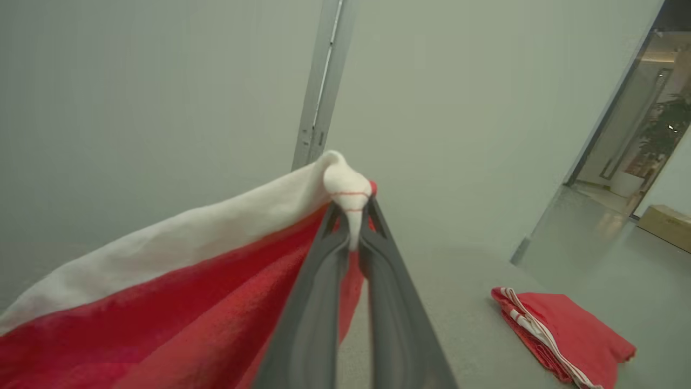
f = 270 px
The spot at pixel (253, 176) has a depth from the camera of 599 mm.
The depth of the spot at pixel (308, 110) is 566 mm.
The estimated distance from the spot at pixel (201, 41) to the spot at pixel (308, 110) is 226 mm.
